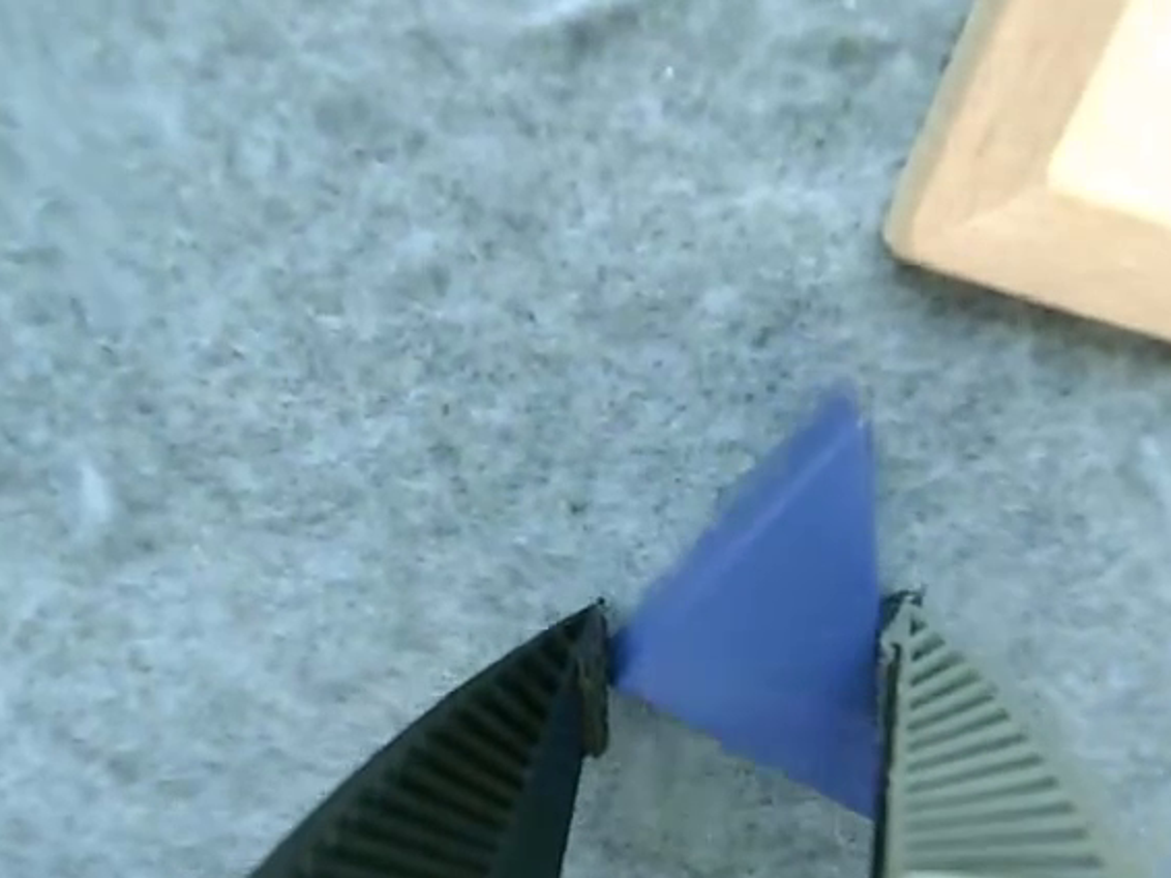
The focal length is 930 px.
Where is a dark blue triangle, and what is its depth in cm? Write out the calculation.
Location: (749, 642)
Opposite edges: (642, 604), (878, 604)
Size in the image = 878 - 642 = 236 px
Real size ≈ 2.9 cm
Distance from the camera = focal length * real size / size in the image = 930 * 2.9 / 236 = 11.4 cm
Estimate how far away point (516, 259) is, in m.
0.098
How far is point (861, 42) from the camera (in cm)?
8.6
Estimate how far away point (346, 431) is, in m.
0.109
